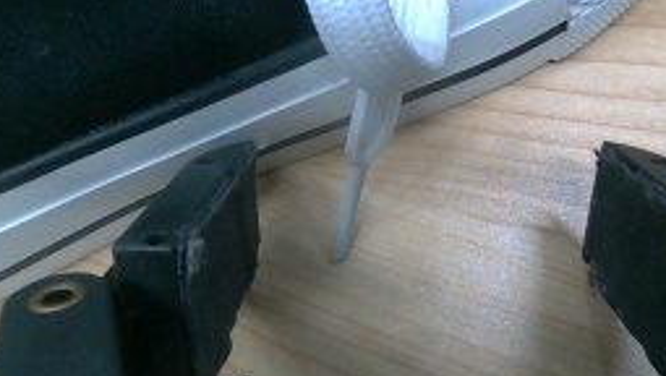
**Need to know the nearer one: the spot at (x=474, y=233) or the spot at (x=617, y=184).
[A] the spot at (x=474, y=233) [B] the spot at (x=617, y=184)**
[B] the spot at (x=617, y=184)

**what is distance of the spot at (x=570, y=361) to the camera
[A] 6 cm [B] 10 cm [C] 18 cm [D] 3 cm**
[B] 10 cm

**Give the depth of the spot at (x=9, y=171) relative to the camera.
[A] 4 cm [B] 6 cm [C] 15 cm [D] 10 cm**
[D] 10 cm

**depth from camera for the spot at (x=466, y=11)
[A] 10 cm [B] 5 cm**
[A] 10 cm

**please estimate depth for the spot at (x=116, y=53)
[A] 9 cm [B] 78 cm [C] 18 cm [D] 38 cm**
[A] 9 cm

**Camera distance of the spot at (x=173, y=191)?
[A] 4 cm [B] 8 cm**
[B] 8 cm

